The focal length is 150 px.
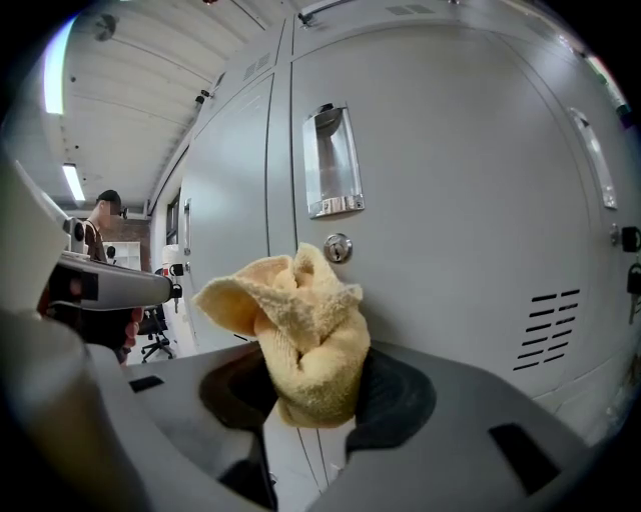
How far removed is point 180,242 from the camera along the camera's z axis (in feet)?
0.81

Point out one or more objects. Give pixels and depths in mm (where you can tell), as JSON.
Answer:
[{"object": "recessed handle", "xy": [330, 161], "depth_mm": 103}, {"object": "yellow cloth", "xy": [295, 321]}]

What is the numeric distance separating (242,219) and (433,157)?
17.3cm

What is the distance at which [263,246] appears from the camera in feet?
0.44

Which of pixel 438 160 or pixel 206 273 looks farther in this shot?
pixel 206 273

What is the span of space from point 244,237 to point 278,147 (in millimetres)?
97

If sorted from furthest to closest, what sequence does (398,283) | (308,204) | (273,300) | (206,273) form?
1. (206,273)
2. (308,204)
3. (398,283)
4. (273,300)

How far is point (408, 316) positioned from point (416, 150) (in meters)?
0.11

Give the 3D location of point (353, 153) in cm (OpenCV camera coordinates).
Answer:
(2.4, -7.8, 9.5)

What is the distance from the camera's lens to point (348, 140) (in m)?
0.10

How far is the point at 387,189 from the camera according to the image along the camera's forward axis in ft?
0.29

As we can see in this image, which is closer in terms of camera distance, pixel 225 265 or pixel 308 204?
pixel 308 204

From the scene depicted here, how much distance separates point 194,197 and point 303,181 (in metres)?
0.23

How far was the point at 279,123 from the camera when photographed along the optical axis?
0.12 metres

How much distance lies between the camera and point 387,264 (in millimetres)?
91

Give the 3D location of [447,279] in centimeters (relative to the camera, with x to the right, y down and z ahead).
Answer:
(7.6, 1.1, 7.5)

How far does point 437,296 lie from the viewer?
0.254ft

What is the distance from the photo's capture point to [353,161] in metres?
0.10
